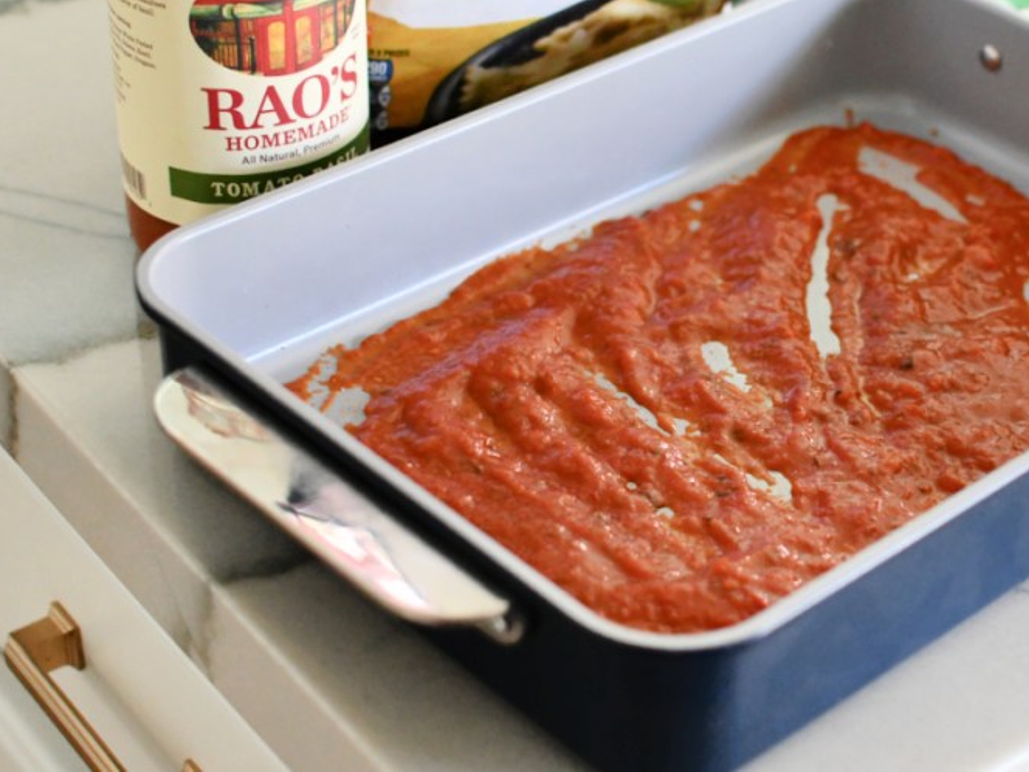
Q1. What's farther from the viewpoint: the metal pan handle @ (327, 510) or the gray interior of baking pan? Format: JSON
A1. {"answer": "gray interior of baking pan"}

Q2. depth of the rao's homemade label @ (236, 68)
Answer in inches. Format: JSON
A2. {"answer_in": 35.9}

